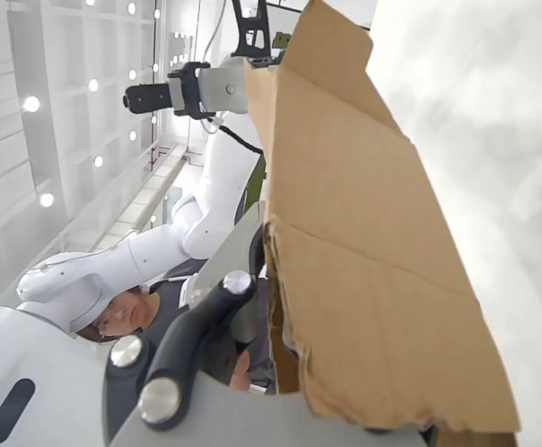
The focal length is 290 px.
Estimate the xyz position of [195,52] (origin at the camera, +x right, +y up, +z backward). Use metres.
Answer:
(-1.810, 4.016, -6.439)

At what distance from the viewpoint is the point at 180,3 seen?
5.989 metres

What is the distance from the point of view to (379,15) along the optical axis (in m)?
0.502

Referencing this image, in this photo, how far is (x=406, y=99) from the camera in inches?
15.68

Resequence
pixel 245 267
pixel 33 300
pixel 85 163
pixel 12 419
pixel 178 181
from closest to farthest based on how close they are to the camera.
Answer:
pixel 245 267 < pixel 12 419 < pixel 33 300 < pixel 85 163 < pixel 178 181

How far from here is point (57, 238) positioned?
5.048 m

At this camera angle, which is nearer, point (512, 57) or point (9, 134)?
point (512, 57)

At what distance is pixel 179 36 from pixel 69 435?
25.450 feet

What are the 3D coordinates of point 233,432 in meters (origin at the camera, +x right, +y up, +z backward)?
(-0.007, -0.039, -0.057)

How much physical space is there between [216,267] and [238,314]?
1.9 cm

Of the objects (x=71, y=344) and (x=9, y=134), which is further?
(x=9, y=134)

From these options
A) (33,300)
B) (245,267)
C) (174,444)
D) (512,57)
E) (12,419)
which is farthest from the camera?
(33,300)

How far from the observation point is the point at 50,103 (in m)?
4.388

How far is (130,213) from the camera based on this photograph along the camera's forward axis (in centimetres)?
642.0

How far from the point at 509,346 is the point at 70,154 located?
6289mm

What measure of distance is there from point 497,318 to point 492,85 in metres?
0.212

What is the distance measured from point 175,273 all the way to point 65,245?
5419 mm

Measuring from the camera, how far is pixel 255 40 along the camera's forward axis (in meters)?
0.306

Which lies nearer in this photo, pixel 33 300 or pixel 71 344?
pixel 71 344

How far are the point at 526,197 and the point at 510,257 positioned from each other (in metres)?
0.050

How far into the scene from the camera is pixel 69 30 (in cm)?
436.5

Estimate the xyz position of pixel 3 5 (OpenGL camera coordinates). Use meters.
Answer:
(-3.674, 2.945, -3.496)

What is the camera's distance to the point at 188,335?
70 mm
